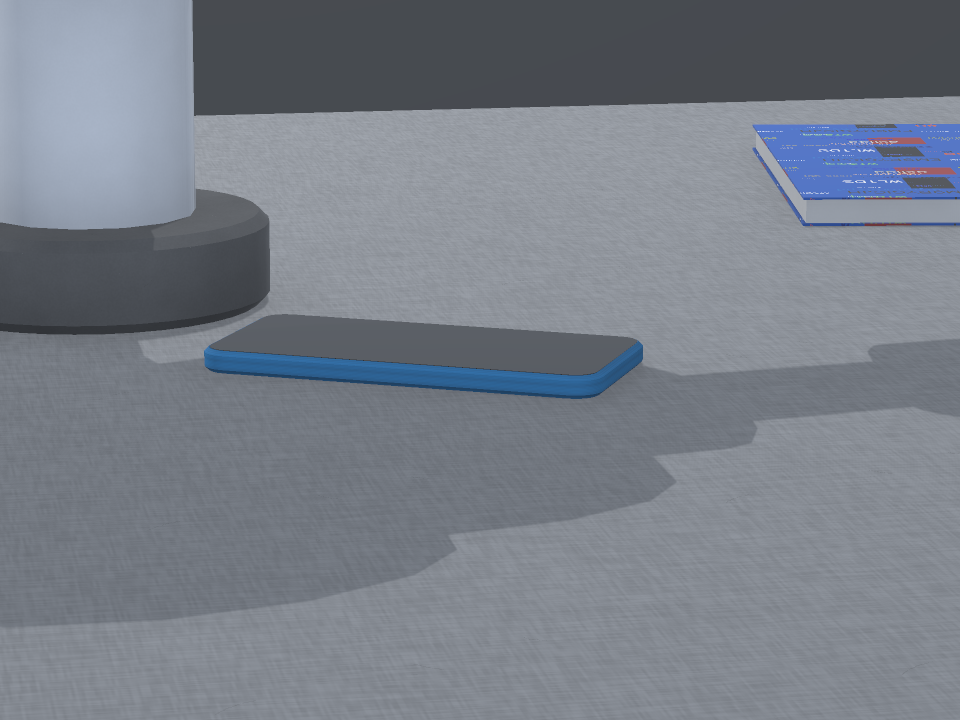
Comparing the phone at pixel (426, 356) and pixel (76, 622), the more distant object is the phone at pixel (426, 356).
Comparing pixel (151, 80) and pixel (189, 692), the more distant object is pixel (151, 80).
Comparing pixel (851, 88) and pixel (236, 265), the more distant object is pixel (851, 88).
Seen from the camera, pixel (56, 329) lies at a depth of 1.26 metres.
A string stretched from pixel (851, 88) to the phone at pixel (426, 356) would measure 0.91 metres.
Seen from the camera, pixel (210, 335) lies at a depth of 1.26 metres.
